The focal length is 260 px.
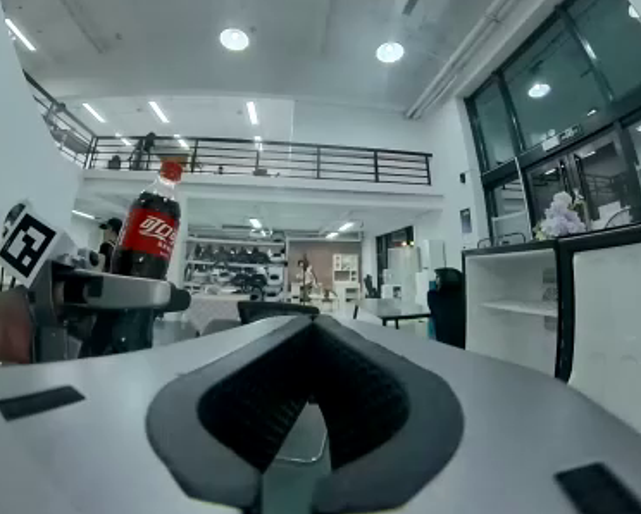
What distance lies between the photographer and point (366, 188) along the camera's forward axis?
15.847 feet

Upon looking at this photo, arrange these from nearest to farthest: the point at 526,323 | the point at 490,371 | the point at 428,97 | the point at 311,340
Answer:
the point at 490,371 < the point at 311,340 < the point at 526,323 < the point at 428,97

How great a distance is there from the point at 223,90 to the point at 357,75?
9.500 ft

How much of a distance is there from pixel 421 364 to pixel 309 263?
5.581m

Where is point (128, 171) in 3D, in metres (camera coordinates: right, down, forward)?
(-3.875, -1.520, 4.291)

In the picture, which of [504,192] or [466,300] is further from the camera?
[504,192]

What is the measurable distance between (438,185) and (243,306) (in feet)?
15.709

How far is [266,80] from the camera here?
4.362 m

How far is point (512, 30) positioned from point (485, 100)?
1.469 m

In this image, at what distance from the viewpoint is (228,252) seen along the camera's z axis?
16.124 ft

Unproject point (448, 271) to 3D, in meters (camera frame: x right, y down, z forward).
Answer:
(0.918, 0.132, 1.808)

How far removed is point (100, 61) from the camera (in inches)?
130.41

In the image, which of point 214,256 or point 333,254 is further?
point 333,254

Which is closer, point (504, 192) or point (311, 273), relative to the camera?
point (504, 192)

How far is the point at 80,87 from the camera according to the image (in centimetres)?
379.4

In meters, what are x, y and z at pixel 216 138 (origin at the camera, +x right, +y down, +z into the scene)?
(-2.194, -2.374, 4.768)

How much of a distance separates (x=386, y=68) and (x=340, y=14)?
150.2cm

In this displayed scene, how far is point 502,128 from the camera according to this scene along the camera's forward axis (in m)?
3.590

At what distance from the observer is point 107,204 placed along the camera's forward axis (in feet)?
15.192

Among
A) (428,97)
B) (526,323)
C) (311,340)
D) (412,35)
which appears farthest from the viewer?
(428,97)

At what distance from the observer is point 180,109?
462.2 centimetres

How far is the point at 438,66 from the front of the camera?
12.907 ft

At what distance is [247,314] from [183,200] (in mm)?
3829
